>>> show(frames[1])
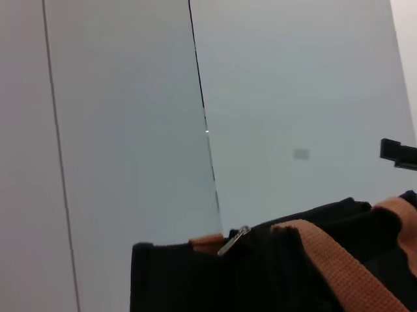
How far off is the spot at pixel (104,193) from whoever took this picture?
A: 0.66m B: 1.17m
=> A
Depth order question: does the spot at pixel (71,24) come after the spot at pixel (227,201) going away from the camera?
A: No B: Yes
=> A
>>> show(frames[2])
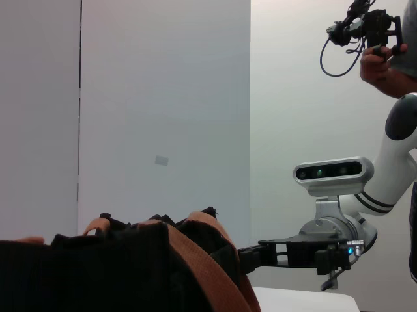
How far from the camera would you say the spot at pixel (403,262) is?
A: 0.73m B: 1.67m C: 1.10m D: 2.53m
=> B
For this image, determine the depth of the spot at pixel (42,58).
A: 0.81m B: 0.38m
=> A
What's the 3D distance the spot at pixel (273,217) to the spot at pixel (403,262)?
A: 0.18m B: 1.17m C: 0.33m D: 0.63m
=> D
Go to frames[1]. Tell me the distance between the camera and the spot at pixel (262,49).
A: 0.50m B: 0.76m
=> B
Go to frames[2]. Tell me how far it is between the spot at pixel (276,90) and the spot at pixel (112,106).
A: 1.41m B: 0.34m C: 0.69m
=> A
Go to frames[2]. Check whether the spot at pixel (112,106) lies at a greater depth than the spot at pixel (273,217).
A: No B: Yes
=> A
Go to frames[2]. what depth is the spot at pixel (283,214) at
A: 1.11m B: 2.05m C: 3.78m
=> B
